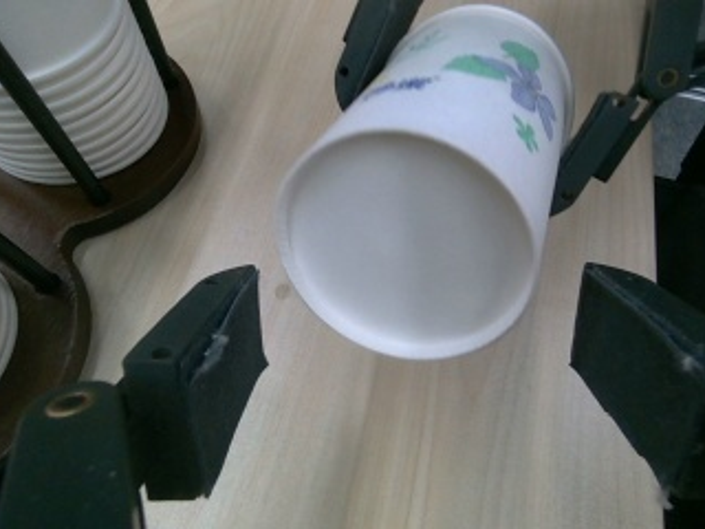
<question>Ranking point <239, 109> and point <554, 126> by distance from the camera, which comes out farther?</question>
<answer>point <239, 109></answer>
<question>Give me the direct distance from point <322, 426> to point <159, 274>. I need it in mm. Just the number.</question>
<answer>87</answer>
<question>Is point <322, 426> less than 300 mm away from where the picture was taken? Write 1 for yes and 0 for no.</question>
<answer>1</answer>
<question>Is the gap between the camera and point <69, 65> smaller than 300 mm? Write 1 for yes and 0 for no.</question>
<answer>1</answer>
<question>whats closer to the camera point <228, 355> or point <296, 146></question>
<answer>point <228, 355></answer>
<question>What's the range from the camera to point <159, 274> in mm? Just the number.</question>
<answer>191</answer>
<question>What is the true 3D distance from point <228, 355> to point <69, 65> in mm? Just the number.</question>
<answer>123</answer>
